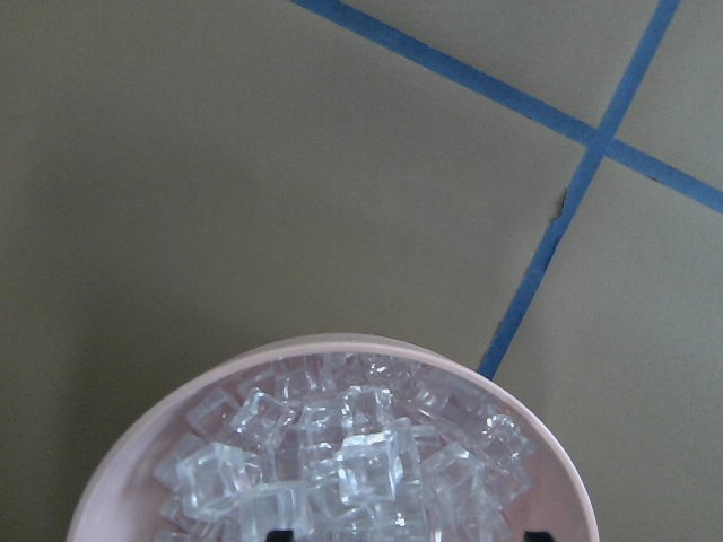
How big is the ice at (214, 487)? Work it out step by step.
True span ≈ 3.0 cm
Edges: (207, 445), (220, 516)
Apparent span = √((220 - 207)² + (516 - 445)²) = 72 px
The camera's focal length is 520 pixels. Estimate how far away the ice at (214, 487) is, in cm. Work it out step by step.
Distance = focal length × true span / apparent span = 520 × 3.0 / 72 = 21.7 cm
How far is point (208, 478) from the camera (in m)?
0.212
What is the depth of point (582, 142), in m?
0.272
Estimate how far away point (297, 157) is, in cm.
26.4
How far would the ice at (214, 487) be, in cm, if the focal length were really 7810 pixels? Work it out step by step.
Distance = focal length × true span / apparent span = 7810 × 3.0 / 72 = 325.4 cm
